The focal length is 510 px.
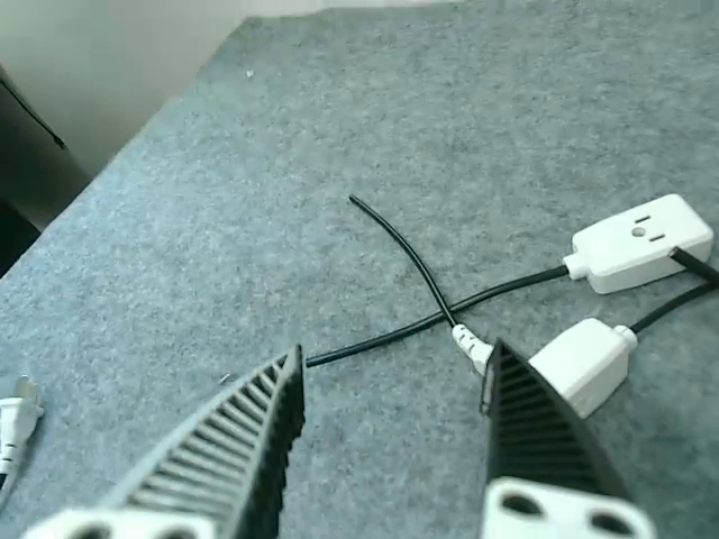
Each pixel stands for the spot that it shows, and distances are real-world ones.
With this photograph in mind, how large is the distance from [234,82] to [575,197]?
1.134 feet

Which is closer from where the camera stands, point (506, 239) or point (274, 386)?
point (274, 386)

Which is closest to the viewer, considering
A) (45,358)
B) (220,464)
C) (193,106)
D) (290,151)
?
(220,464)

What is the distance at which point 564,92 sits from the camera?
325 mm

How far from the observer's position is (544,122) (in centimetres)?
31.4

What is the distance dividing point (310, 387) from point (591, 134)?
21.5 centimetres

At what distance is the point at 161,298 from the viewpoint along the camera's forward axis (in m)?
0.326

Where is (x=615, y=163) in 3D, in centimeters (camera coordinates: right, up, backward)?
(14.0, 5.8, -27.6)

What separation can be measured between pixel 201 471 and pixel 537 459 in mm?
56

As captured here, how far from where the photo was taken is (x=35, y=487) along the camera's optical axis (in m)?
0.266

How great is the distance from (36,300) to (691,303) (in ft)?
1.326

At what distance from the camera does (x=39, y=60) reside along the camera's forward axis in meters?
0.811

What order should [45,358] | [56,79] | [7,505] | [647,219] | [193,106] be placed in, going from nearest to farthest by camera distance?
[647,219] < [7,505] < [45,358] < [193,106] < [56,79]

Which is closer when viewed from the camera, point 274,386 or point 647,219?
point 274,386

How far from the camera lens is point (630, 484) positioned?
0.181 m

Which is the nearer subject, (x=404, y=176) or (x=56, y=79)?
(x=404, y=176)

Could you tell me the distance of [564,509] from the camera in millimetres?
74

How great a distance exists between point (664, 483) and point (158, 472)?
176 mm

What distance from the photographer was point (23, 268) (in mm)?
400

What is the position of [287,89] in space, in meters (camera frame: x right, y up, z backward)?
(-0.061, 0.158, -0.442)

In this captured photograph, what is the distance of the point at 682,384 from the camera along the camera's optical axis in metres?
0.197

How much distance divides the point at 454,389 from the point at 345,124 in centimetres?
23.2

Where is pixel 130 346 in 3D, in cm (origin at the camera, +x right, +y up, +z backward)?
(-13.7, -4.6, -30.8)
